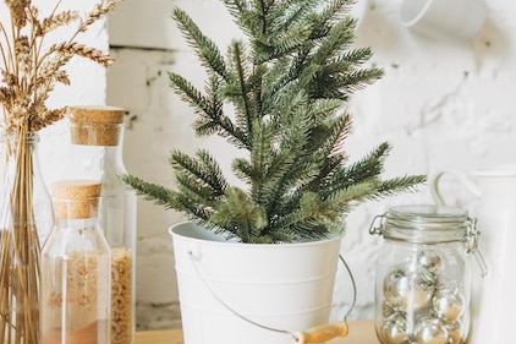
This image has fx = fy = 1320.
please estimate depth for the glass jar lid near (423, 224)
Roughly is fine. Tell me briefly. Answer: It's roughly 5 ft from the lens.
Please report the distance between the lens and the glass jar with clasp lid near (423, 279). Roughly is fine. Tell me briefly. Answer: Approximately 5 ft.
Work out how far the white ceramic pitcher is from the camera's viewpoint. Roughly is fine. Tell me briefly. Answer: That's 5 ft.
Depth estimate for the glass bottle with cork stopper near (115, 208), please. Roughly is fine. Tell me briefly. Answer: About 4 ft from the camera.
